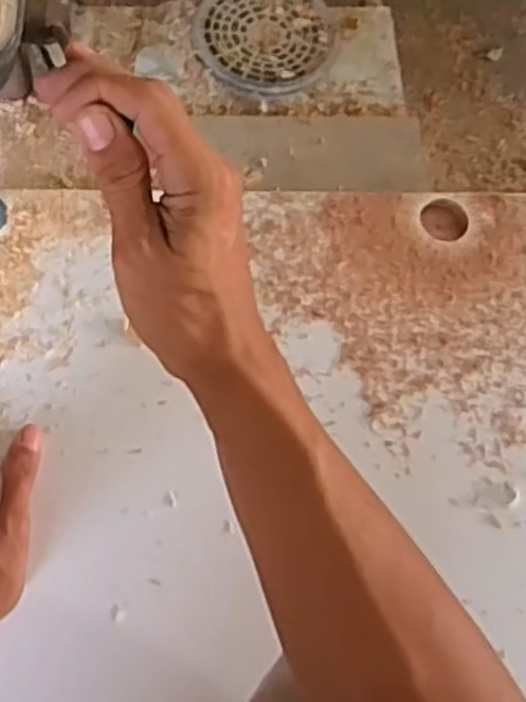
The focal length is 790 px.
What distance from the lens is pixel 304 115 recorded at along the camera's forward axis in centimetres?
63.7

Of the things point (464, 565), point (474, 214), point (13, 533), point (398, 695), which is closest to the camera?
point (398, 695)

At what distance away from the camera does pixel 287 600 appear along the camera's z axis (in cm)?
34.7

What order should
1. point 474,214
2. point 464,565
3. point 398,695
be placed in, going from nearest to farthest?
point 398,695 → point 464,565 → point 474,214

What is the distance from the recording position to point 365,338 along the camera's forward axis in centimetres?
58.0

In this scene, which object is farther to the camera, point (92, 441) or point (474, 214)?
point (474, 214)

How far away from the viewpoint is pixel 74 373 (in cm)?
54.4

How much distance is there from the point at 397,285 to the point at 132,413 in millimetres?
210

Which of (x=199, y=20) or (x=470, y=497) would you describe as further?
(x=199, y=20)

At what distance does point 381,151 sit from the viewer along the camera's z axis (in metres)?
0.630

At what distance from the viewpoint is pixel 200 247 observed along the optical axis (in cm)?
32.7

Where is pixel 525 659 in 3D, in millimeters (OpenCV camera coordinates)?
(150, 177, 540)

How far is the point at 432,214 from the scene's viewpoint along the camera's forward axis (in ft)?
2.026

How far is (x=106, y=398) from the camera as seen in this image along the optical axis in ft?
1.784

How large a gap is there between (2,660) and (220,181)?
330mm

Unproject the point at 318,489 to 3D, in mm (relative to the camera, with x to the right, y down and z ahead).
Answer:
(20, 53, 337)

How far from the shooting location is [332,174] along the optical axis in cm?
62.6

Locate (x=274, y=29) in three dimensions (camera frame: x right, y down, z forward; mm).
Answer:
(12, -275, 659)

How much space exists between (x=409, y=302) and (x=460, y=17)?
0.541 meters

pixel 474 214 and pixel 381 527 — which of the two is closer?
pixel 381 527

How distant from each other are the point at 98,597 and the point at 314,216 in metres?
0.302

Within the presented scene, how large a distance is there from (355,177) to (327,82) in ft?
0.318

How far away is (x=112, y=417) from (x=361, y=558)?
0.827ft
